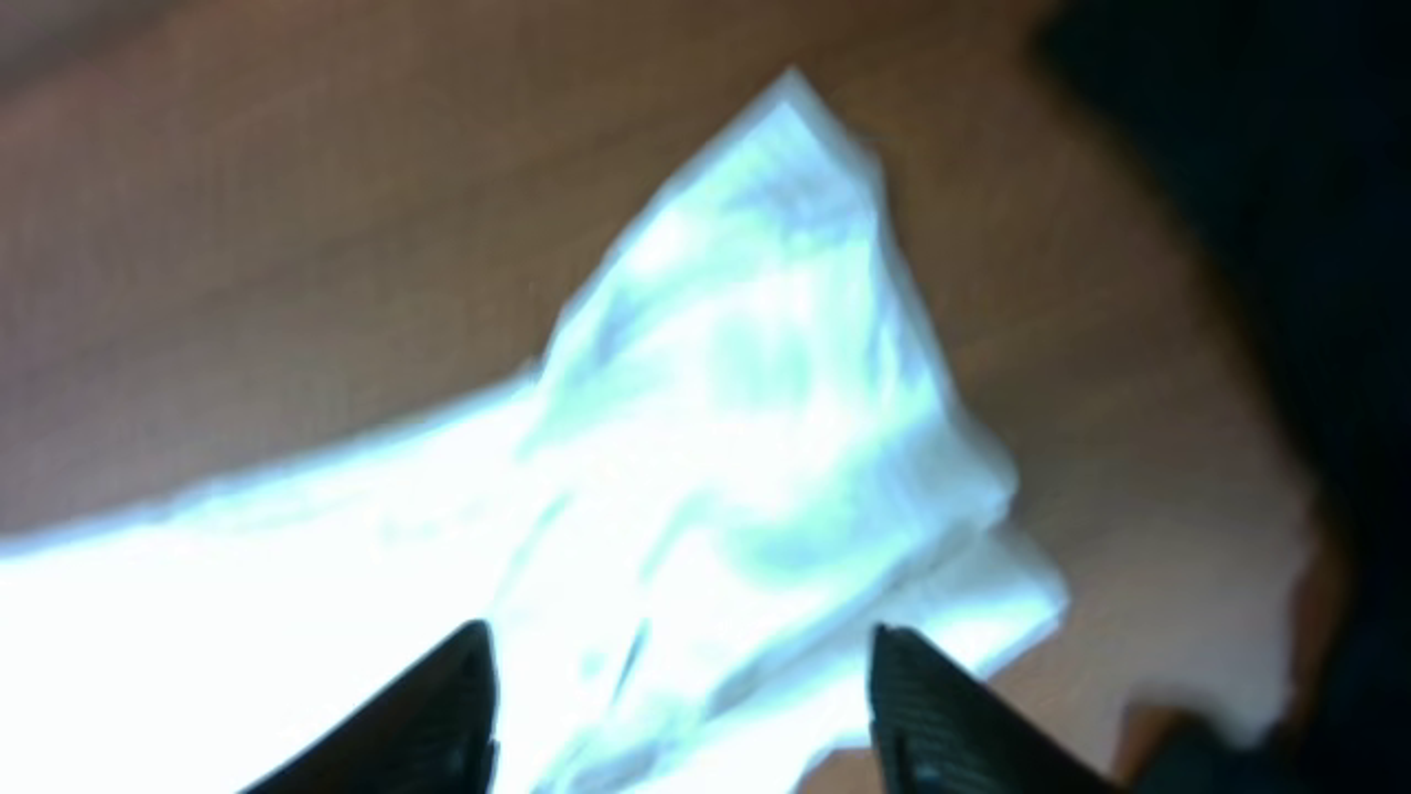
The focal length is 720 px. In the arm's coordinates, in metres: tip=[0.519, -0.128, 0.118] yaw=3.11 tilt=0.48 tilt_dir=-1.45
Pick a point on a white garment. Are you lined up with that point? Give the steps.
White garment: pixel (717, 495)
Where the gripper would land: (730, 528)
Error right in the image ≈ -0.004 m
Error up in the image ≈ 0.010 m
Image right, in the arm's axes = (cos(yaw), sin(yaw)) = (cos(3.11), sin(3.11)) = (-1.000, 0.032)
Image up, in the arm's axes = (-sin(yaw), cos(yaw)) = (-0.032, -1.000)
Move = error right × image right + error up × image up = -0.004 × (-1.000, 0.032) + 0.010 × (-0.032, -1.000) = (0.004, -0.010) m
Goal = tip + move = (0.519, -0.128) + (0.004, -0.010) = (0.523, -0.138) m
Length of the move = √(0.004² + (-0.010)²) = 0.011 m
Lined up (within 0.02 m)? 0.011 < 0.02, so yes
